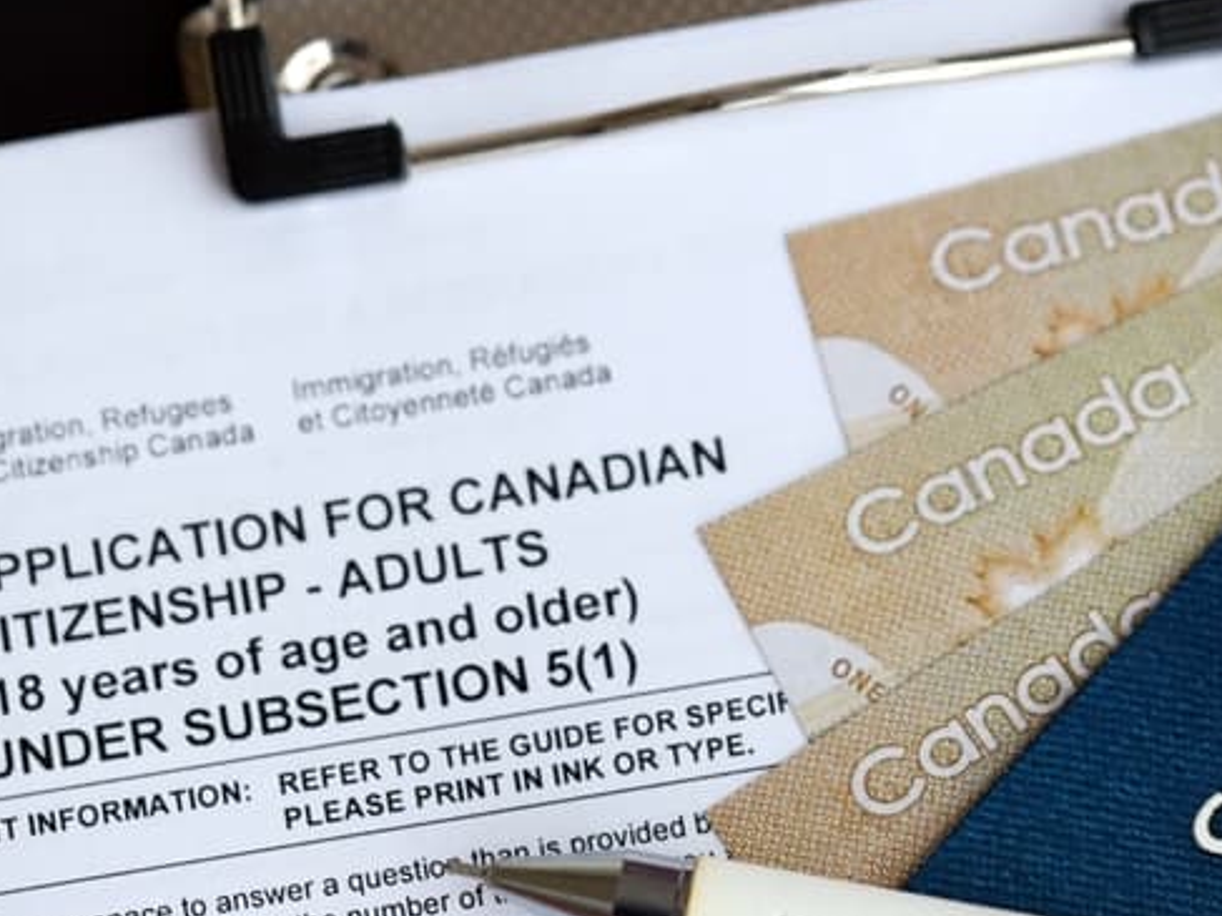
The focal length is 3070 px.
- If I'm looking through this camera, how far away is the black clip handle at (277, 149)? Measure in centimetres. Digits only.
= 28.5
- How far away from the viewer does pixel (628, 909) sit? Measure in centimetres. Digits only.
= 26.3
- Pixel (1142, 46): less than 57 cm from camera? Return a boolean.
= True
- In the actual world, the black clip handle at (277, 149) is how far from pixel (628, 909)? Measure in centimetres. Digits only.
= 7.8
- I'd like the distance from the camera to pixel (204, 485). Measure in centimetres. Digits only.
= 28.5
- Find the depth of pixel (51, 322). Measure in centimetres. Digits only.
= 28.8
